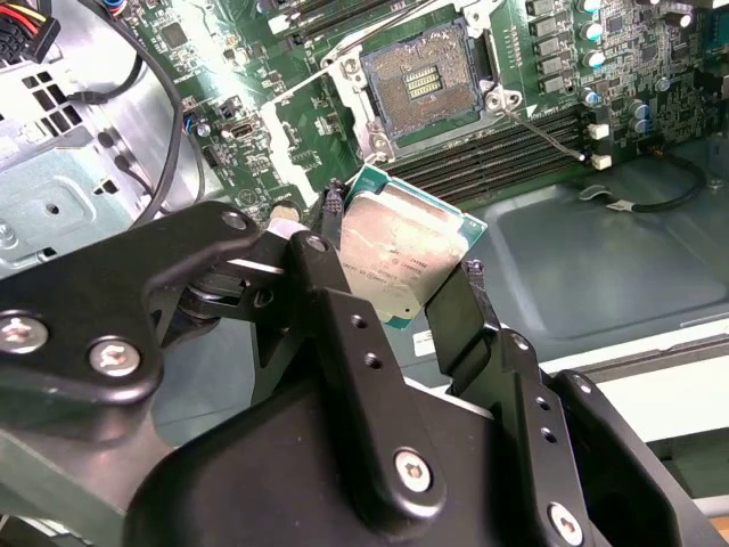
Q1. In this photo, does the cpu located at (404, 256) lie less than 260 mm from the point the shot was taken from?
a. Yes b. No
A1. a

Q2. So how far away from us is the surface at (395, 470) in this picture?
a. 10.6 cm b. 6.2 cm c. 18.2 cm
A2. b

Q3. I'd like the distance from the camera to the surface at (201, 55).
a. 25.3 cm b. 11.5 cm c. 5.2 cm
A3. a

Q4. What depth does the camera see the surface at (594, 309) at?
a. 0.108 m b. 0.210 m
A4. b

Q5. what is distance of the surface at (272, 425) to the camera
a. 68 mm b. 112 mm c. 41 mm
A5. a

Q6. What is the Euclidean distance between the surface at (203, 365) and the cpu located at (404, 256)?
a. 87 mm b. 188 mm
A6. b

